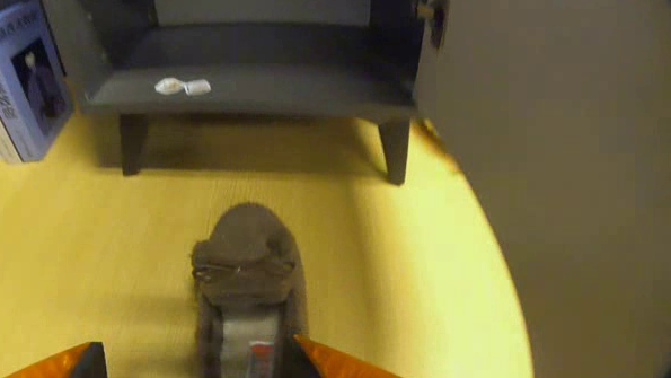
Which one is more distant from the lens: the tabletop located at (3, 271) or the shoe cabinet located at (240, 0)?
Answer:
The shoe cabinet.
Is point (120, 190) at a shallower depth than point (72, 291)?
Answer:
No.
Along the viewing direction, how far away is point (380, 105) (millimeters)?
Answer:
359 millimetres.
